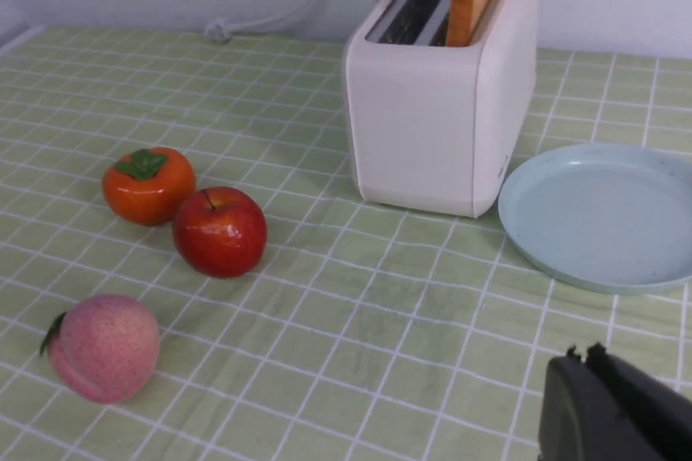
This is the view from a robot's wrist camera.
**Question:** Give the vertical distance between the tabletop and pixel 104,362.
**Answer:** approximately 0.055 m

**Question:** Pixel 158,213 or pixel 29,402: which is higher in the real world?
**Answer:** pixel 158,213

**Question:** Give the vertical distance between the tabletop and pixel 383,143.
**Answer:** approximately 0.092 m

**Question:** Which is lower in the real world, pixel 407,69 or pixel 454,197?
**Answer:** pixel 454,197

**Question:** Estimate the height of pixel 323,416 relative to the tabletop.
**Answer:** approximately 0.000 m

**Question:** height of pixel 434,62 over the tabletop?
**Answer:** approximately 0.165 m

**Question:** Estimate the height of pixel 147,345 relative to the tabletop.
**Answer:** approximately 0.046 m

